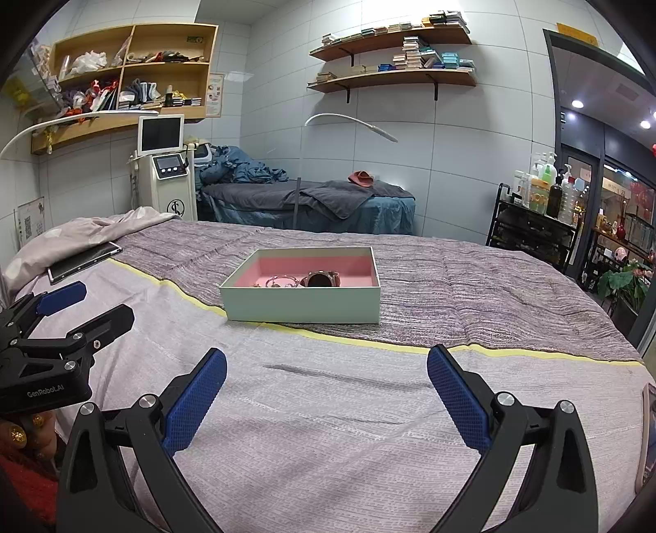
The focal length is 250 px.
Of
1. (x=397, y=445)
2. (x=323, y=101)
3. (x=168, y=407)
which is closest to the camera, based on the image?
(x=168, y=407)

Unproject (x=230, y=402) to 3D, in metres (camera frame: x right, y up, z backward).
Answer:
(-0.082, -0.106, -0.182)

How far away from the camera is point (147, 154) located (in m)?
1.183

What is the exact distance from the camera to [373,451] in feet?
0.454

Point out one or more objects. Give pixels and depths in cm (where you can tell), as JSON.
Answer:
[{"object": "rose-gold watch", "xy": [321, 279], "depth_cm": 34.9}, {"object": "bracelet", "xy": [282, 281]}]

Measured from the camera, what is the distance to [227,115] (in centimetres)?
234.6

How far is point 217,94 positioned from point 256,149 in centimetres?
92.1

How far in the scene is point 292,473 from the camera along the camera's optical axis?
12.8 cm

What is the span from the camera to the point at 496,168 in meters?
1.049

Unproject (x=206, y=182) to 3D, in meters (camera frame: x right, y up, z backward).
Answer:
(-1.023, 0.787, -1.833)

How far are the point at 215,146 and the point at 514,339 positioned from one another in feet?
9.654

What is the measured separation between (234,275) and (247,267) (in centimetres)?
4.8

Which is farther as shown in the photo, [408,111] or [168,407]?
[408,111]

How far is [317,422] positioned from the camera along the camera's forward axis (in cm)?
16.6

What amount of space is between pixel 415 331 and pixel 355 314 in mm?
74

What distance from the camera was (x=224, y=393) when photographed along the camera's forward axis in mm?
190

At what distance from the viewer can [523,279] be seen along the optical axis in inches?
14.99

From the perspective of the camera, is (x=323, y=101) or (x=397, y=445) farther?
(x=323, y=101)
